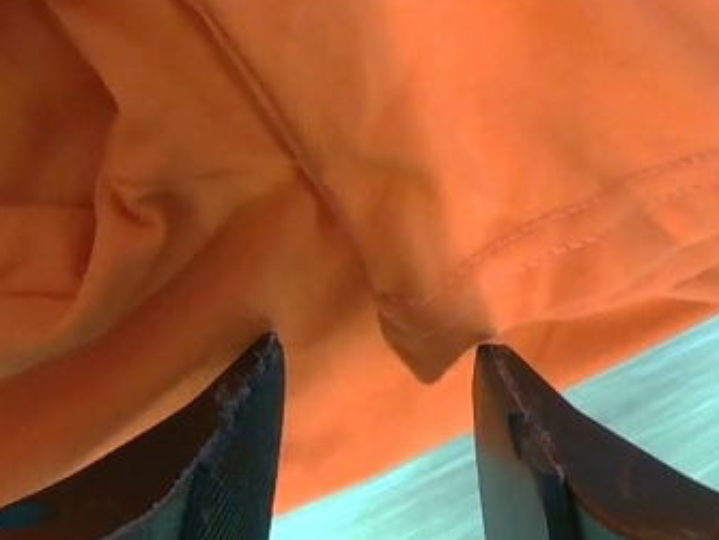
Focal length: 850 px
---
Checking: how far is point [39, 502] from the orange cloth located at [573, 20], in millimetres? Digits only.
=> 110
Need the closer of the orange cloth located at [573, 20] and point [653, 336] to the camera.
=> orange cloth located at [573, 20]
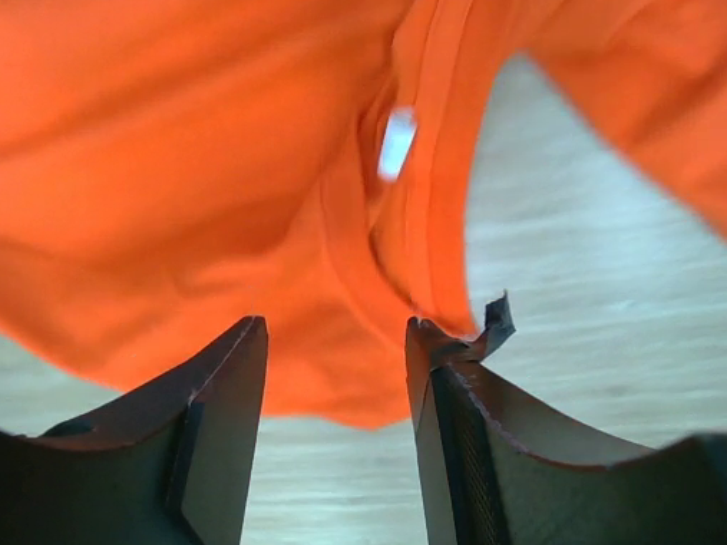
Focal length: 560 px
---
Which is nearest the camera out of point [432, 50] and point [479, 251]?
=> point [432, 50]
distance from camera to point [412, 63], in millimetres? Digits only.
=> 223
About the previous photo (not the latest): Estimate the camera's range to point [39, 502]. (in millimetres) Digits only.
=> 82
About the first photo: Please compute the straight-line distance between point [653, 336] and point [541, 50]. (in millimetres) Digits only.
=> 87
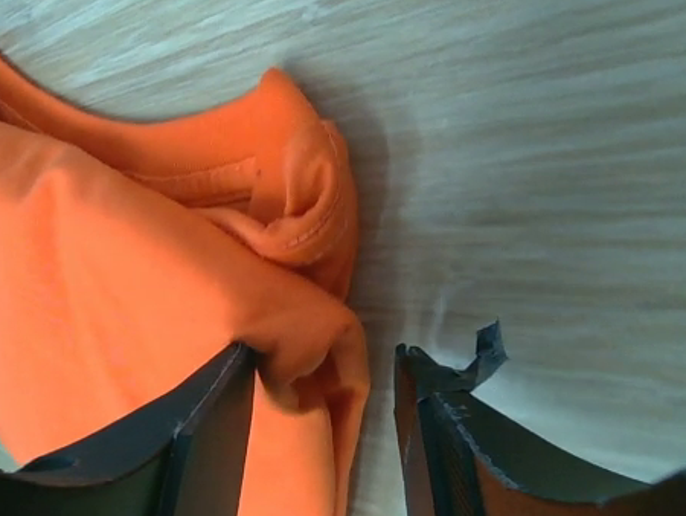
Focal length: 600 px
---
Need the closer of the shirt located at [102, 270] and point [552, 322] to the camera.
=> point [552, 322]
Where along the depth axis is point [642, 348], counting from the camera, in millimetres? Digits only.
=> 122
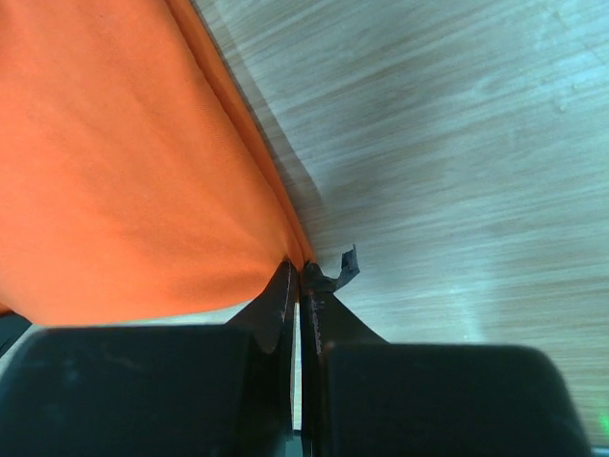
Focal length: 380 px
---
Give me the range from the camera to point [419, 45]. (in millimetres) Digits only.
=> 99
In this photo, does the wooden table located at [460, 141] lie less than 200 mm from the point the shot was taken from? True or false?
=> True
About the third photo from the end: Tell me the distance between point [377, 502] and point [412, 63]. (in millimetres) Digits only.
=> 242
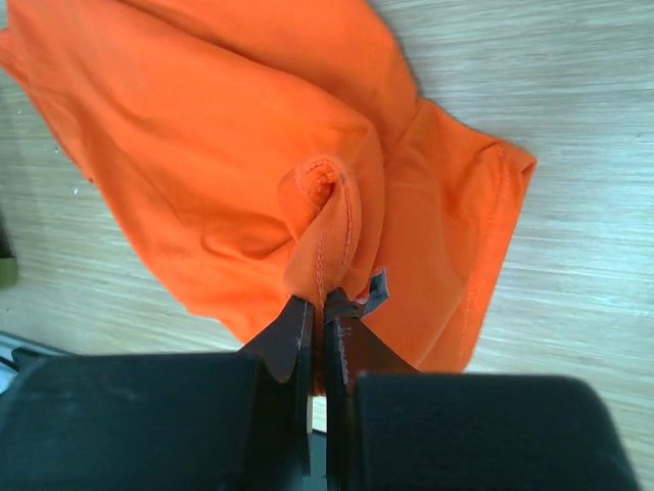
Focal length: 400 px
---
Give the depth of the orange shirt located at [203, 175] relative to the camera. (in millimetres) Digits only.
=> 331
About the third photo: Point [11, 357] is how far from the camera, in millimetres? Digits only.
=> 244
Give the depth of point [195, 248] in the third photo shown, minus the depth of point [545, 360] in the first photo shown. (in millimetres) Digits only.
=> -27
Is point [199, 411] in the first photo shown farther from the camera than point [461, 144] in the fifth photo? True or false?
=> False
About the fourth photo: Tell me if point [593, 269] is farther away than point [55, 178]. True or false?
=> False
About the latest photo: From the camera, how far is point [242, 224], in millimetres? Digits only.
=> 327
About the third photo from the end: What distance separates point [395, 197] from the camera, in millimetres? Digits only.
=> 146
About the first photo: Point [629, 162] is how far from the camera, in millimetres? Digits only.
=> 157
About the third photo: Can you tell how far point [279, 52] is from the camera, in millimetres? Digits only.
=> 154
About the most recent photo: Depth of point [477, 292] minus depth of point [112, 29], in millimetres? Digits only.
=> -49
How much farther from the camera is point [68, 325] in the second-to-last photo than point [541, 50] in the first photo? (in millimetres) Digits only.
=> 91
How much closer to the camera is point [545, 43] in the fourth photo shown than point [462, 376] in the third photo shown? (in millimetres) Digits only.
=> 35
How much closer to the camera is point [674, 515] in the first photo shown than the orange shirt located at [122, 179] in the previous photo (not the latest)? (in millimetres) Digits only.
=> 72
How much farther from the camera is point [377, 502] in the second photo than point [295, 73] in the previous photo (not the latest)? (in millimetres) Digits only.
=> 217
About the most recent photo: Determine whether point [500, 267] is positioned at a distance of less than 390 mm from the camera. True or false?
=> True
